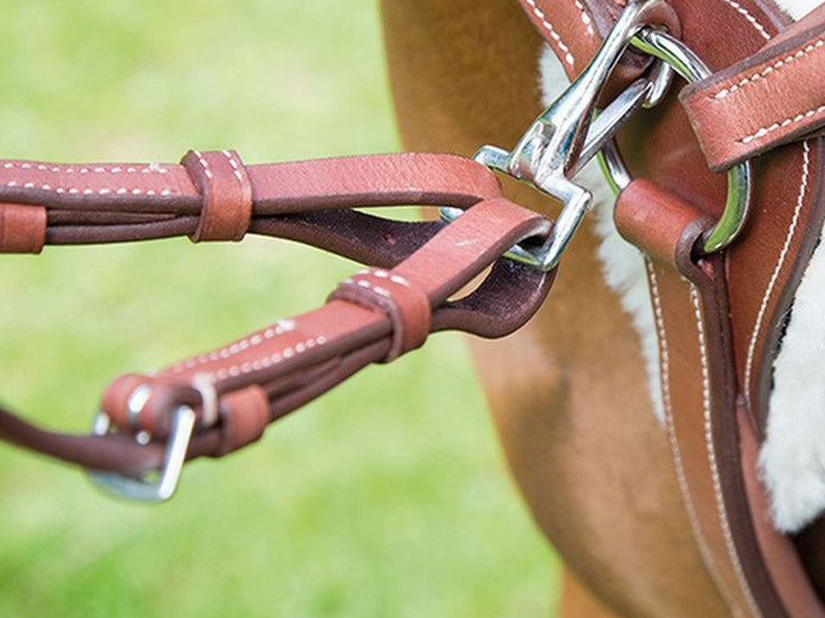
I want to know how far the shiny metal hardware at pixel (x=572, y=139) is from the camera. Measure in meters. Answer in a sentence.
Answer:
Along the camera's viewing axis, the shiny metal hardware at pixel (x=572, y=139) is 0.462 m out.
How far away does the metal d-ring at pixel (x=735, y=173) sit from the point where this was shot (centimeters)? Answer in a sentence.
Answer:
The distance from the camera to the metal d-ring at pixel (x=735, y=173) is 46.4 cm.
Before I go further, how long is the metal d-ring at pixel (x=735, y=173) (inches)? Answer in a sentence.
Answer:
The estimate for the length of the metal d-ring at pixel (x=735, y=173) is 2.1 in.
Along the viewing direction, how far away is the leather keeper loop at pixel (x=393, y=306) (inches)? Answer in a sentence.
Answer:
The leather keeper loop at pixel (x=393, y=306) is at a depth of 16.5 in.
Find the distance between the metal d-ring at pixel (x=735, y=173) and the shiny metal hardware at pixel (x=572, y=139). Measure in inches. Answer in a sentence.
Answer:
The shiny metal hardware at pixel (x=572, y=139) lies at a distance from the metal d-ring at pixel (x=735, y=173) of about 1.5 in.
